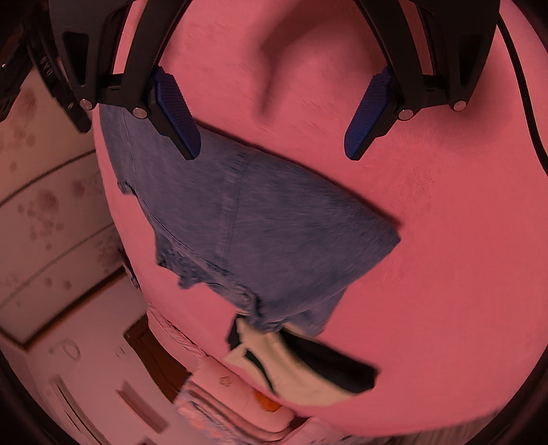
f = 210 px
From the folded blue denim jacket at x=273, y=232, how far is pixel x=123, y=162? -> 40.5 centimeters
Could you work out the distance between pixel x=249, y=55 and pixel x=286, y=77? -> 3.9 centimeters
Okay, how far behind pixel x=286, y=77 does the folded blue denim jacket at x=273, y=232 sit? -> 7.9 centimeters
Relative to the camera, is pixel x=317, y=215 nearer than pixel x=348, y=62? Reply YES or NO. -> NO
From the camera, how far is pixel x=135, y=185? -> 39.0 centimeters
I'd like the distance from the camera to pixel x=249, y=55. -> 12.7 centimeters
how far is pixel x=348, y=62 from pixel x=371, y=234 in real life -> 11.7 centimeters
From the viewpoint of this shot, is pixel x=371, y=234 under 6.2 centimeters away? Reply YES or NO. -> NO
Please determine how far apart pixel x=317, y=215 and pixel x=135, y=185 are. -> 41.6 centimeters
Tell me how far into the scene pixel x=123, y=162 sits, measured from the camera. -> 37.7 centimeters
